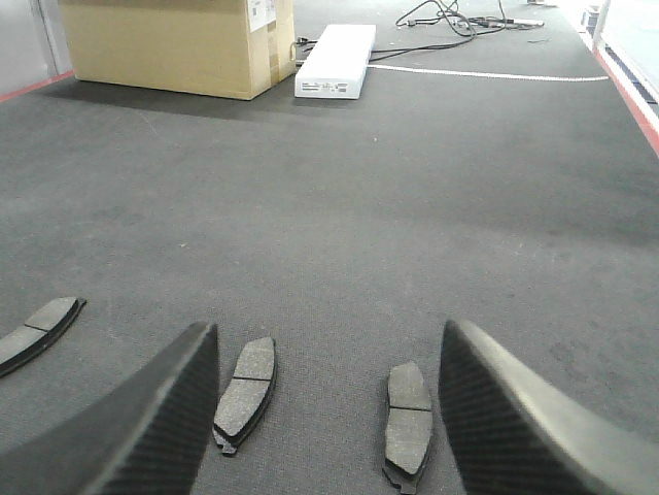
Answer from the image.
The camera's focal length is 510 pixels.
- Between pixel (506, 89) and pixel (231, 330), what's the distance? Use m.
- 0.926 m
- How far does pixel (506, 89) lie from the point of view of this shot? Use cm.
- 115.1 cm
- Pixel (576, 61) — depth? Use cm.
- 134.6 cm
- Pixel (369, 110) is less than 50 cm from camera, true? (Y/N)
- N
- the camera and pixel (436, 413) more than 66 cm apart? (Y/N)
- N
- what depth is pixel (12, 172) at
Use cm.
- 79.1 cm
